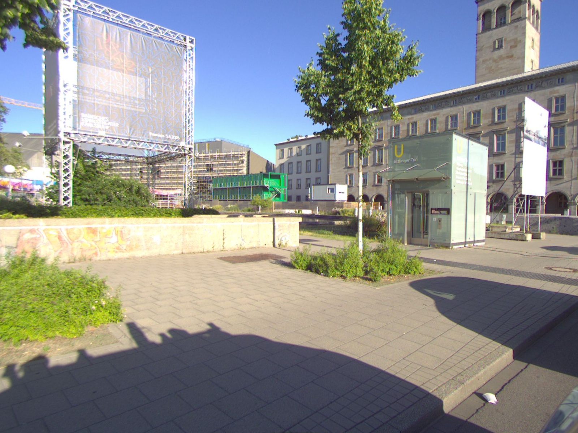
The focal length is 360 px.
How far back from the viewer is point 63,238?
777cm

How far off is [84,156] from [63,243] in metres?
9.81

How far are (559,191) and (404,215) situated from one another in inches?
1911

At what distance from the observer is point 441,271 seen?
8292 millimetres

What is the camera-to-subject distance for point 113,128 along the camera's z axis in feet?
47.4

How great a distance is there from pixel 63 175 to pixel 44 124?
5.26 meters

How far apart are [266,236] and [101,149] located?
493 inches

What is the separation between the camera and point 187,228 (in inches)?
378

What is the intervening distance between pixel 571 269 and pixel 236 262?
321 inches

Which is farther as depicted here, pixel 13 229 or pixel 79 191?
pixel 79 191

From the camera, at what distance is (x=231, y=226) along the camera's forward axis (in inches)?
412

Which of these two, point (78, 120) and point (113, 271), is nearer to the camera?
point (113, 271)

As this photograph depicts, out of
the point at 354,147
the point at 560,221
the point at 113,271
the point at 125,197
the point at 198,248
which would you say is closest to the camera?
the point at 113,271

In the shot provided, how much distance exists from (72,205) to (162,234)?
27.2 ft

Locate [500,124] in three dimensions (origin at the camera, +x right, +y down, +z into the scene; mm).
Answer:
(31301, -13145, 52358)

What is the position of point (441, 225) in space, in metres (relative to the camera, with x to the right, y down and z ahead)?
(5.76, 0.33, 13.44)

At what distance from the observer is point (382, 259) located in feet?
25.1

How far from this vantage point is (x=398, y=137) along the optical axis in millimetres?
14870

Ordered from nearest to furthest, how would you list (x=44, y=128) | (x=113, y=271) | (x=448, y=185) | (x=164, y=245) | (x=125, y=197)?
(x=113, y=271) → (x=164, y=245) → (x=448, y=185) → (x=125, y=197) → (x=44, y=128)

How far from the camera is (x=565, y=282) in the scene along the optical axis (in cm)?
714

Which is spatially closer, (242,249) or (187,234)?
(187,234)

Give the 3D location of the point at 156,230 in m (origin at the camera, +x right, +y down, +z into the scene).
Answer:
(-3.30, 0.33, 9.05)

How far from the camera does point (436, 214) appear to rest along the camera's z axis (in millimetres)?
13660
